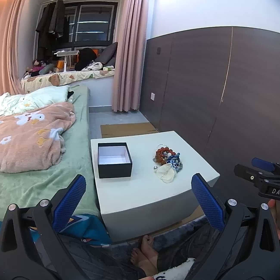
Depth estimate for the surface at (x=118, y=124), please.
5.6 ft
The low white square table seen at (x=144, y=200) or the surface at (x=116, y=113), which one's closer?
the low white square table seen at (x=144, y=200)
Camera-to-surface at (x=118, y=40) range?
4.7 ft
